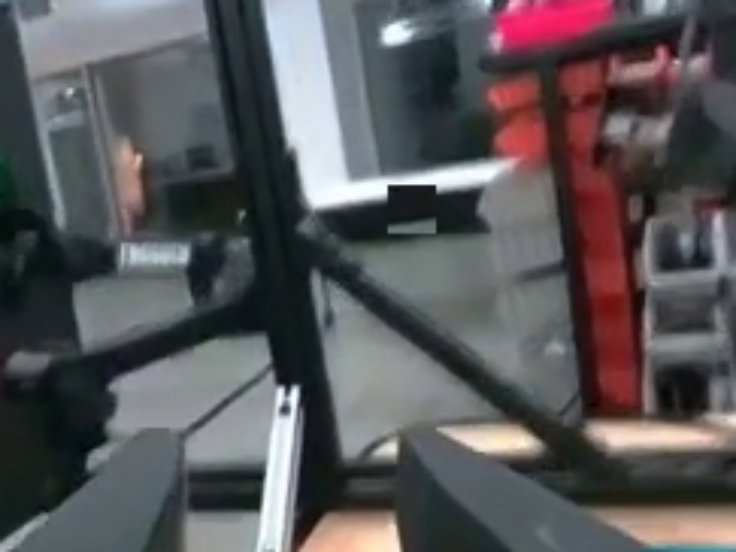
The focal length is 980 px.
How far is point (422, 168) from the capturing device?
16.208 ft

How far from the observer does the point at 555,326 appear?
2.991m

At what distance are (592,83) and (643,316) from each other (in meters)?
0.608

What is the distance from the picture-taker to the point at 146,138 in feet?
15.761

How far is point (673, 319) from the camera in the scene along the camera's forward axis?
92.92 inches

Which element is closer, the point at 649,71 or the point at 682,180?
the point at 682,180

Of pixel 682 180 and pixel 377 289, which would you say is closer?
pixel 682 180

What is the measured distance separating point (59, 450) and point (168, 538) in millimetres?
832

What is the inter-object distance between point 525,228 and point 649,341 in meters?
0.619

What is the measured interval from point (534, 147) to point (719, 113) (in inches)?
89.96

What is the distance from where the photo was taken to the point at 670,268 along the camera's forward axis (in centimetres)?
237.7

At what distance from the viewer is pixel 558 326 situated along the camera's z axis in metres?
2.982

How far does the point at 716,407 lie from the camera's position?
2.361m

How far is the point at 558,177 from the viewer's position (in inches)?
107.50

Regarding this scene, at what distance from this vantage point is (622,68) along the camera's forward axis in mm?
2563

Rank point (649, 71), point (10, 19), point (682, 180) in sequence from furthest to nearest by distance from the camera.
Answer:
1. point (10, 19)
2. point (649, 71)
3. point (682, 180)

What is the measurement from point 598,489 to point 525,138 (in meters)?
2.170

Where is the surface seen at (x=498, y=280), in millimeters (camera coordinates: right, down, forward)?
(374, 16, 3047)

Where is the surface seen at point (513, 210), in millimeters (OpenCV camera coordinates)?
(397, -182, 2897)

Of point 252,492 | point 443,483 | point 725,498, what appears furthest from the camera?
point 252,492

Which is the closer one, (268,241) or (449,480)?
(449,480)

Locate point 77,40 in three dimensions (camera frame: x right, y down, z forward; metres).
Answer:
(-1.434, -1.161, 4.693)

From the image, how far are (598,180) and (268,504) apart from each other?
204.8 centimetres
